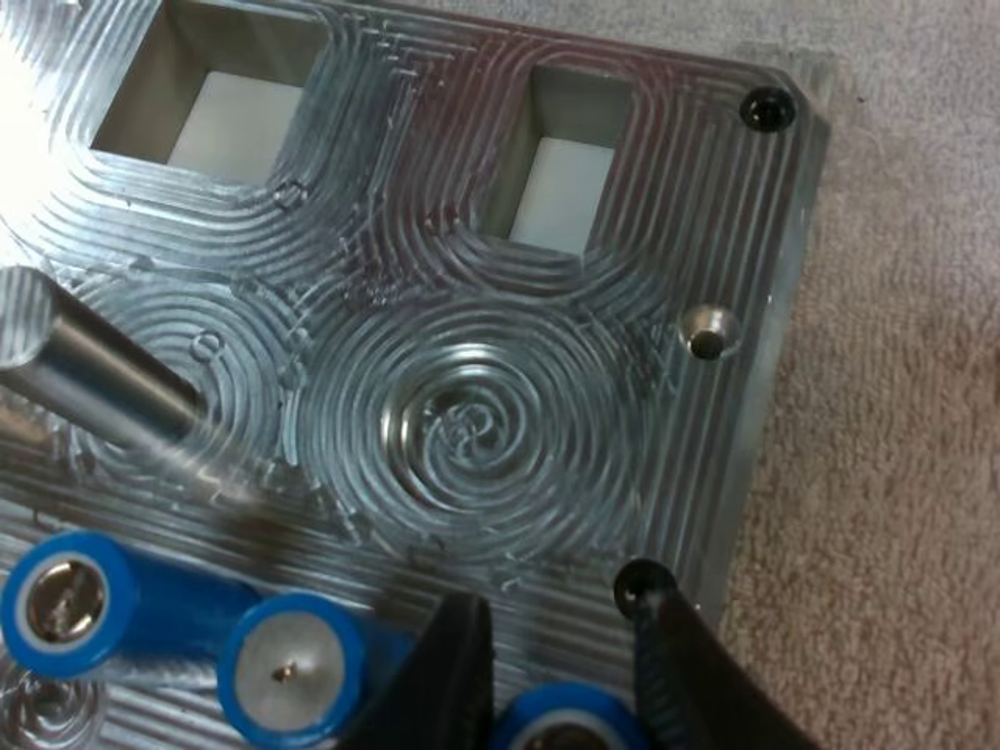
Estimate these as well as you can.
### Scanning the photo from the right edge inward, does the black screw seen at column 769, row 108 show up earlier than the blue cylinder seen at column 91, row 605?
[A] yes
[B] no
A

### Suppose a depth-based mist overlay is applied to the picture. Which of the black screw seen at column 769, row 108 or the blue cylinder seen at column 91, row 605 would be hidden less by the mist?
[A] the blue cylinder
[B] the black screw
A

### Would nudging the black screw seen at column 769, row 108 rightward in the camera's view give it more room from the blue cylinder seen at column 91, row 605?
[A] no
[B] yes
B

